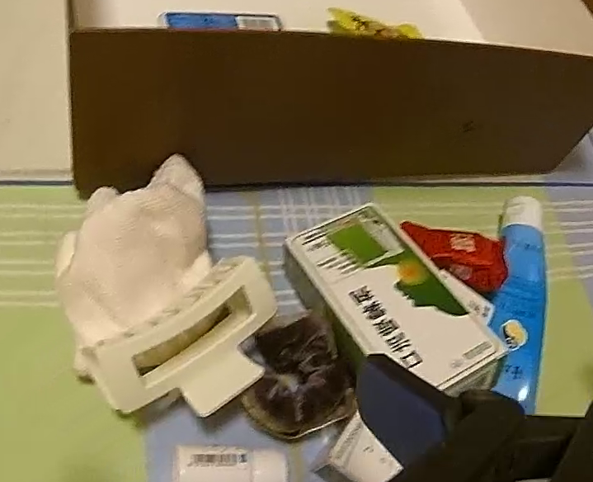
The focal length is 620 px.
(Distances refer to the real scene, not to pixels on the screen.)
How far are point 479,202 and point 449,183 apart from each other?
24 millimetres

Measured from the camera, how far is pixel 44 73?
13.91 inches

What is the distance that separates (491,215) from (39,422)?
0.994ft

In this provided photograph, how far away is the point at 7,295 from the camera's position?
0.923ft

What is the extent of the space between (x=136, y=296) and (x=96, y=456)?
7.6cm

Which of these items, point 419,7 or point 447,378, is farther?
point 419,7

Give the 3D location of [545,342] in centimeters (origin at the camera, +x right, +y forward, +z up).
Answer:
(15.8, 36.0, -6.3)

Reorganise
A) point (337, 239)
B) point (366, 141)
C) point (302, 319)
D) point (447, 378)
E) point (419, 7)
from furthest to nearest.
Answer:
point (419, 7)
point (366, 141)
point (337, 239)
point (302, 319)
point (447, 378)

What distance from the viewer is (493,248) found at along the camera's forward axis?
1.160 ft

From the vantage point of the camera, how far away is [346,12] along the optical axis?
0.434 meters

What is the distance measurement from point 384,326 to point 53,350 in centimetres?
15.5

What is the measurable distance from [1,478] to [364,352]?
6.70 inches

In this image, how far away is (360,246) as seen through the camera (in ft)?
1.003

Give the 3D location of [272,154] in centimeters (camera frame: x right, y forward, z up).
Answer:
(-1.2, 32.8, 4.6)

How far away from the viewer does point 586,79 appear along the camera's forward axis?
13.21 inches

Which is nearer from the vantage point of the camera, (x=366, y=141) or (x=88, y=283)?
(x=88, y=283)

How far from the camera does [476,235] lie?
0.356 metres

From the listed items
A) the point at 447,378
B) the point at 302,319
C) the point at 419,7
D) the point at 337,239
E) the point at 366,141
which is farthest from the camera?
the point at 419,7

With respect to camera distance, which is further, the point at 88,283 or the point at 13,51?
the point at 13,51

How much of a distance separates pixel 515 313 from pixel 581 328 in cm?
6.3

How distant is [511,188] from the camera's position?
1.372 ft

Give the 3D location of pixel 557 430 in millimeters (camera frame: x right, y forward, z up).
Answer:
(44, 93, -31)

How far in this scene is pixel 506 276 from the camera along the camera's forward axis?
34.2cm
